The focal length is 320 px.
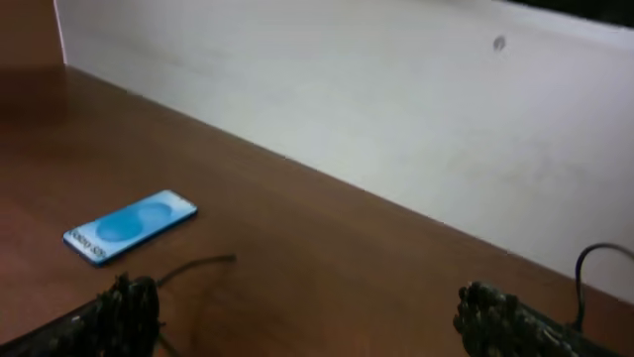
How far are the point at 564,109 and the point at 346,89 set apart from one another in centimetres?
35.9

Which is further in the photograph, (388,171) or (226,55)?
(226,55)

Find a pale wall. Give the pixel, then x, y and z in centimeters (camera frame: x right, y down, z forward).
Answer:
(347, 109), at (6.6, -13.5, 64.3)

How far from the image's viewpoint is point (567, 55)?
47.2cm

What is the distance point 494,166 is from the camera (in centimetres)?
57.0

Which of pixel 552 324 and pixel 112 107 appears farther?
pixel 112 107

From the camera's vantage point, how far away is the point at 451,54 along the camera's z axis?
21.03 inches

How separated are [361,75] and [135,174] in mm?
441

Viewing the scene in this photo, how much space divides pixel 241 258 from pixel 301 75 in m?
0.392

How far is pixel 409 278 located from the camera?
0.481 metres

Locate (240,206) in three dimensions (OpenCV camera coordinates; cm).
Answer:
(-12.3, 4.9, 53.7)

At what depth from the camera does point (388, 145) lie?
0.636 m

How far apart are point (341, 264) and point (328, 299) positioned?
72 millimetres

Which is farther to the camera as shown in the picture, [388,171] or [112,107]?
[112,107]

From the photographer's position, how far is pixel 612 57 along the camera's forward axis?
452 mm

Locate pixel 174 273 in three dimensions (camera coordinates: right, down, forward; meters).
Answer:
(-0.170, 0.117, 0.392)

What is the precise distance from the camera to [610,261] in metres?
0.548

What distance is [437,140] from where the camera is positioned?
59.3 centimetres

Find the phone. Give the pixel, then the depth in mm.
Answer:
(129, 226), 433 mm
